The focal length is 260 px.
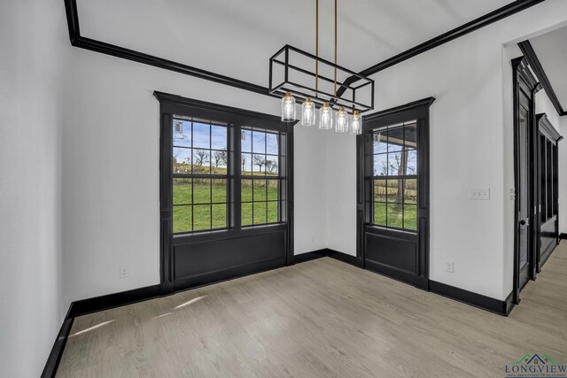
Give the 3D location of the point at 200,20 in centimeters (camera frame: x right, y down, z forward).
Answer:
(-84, -170, 258)

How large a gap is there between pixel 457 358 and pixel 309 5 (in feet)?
10.7

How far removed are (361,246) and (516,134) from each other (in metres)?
2.32

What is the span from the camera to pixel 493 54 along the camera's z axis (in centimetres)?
260

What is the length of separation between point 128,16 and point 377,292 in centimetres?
396

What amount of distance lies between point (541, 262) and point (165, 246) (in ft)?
18.3

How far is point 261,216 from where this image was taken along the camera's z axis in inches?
155

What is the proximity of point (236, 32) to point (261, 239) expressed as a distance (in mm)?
2684

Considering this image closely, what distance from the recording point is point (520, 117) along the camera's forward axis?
3.02m

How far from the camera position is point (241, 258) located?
3.63m

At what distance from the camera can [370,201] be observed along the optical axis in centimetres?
392

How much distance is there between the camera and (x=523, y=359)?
1896 mm

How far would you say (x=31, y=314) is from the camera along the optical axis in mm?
1400

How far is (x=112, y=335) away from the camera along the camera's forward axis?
223 cm

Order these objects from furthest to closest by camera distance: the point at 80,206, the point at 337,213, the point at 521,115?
the point at 337,213
the point at 521,115
the point at 80,206

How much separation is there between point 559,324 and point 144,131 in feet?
15.0

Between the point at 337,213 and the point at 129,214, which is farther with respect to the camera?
the point at 337,213

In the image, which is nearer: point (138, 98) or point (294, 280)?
point (138, 98)

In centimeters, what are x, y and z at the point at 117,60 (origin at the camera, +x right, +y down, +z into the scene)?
(-178, -138, 274)

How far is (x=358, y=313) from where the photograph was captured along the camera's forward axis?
259cm

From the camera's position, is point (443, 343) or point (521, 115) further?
point (521, 115)

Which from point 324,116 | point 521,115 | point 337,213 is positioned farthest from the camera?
point 337,213

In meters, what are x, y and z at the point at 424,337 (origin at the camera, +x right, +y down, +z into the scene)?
(1.20, 1.27, 2.18)
